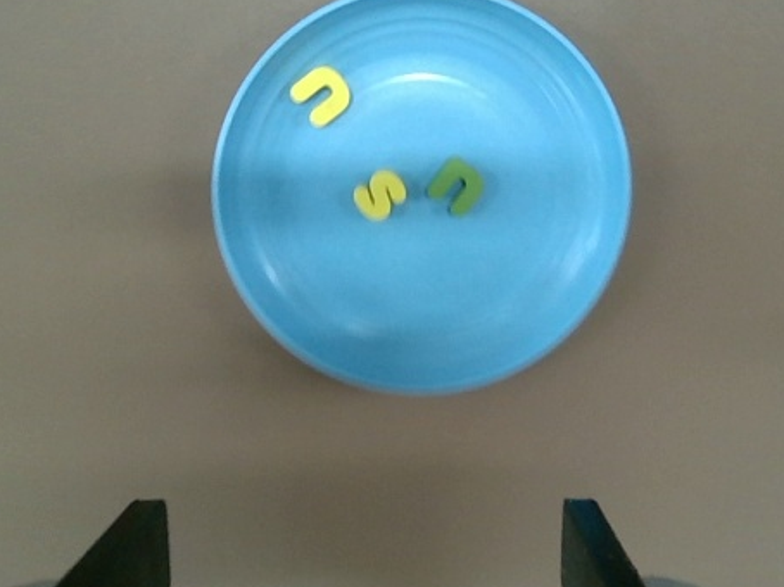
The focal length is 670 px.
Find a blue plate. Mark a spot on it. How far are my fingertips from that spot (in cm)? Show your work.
Where the fingertips would meet: pixel (367, 514), depth ≈ 16.4 cm
Blue plate: pixel (425, 301), depth ≈ 34.8 cm
Forward = object depth − fingertip depth = 34.8 − 16.4 = 18.4 cm
Right of the fingertips ≈ 1.9 cm
Down from the fingertips ≈ -4.2 cm
Distance = √(forward² + right² + down²) = √(18.4² + 1.9² + (-4.2)²) = 19.0 cm
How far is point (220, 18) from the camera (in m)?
0.310
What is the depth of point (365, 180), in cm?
32.9
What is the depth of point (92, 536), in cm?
39.2
